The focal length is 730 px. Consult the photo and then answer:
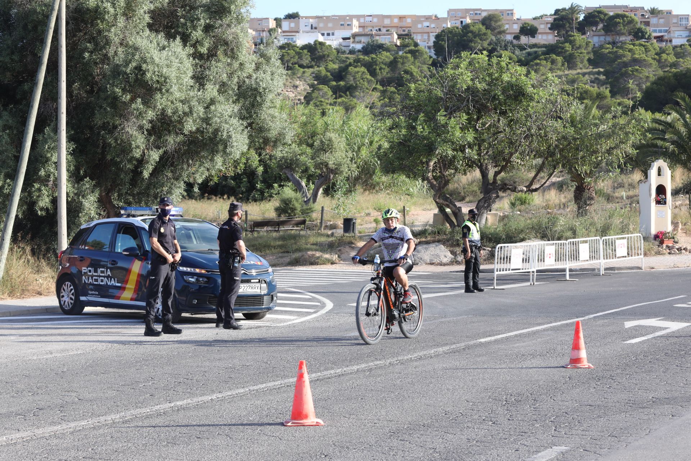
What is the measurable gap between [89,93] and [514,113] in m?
14.5

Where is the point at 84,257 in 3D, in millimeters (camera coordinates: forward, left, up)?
(12812, 4575, -476)

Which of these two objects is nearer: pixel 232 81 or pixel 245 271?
pixel 245 271

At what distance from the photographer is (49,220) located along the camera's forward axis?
21.5 metres

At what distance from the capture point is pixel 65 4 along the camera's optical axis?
19406mm

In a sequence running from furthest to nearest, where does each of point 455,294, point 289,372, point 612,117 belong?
point 612,117
point 455,294
point 289,372

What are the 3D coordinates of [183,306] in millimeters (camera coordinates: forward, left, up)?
(11453, 2539, -1187)

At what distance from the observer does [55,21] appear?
19.4 meters

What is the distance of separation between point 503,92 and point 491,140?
1.76 m

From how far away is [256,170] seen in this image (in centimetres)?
5197

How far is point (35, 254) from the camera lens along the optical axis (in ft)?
68.6

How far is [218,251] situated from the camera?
40.3ft

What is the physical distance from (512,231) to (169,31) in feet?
45.0

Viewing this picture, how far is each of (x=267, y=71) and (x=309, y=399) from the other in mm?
19986

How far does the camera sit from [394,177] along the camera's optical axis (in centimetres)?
3612

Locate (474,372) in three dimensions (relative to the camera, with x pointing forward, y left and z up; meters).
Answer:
(7.87, -1.38, -1.53)

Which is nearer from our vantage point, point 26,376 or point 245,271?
point 26,376

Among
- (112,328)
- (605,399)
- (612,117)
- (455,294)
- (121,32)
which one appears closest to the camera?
(605,399)

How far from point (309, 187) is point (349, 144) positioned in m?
3.99

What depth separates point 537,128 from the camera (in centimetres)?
2627

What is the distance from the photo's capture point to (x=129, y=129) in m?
19.8

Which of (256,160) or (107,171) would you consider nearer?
(107,171)

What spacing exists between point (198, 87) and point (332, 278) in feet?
24.1
